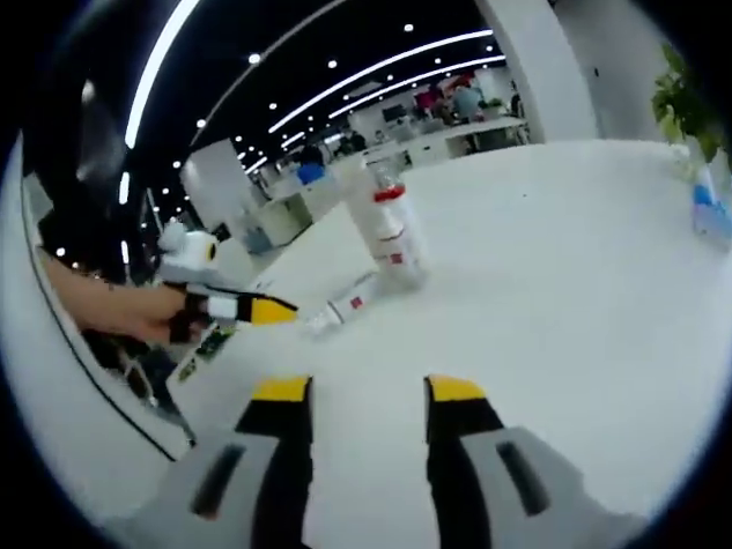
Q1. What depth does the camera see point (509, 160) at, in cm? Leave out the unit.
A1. 63.4

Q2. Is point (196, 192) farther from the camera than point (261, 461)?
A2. yes

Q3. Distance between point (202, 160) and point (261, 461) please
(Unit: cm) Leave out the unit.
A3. 508.2

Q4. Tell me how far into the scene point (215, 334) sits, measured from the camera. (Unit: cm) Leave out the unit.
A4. 47.4

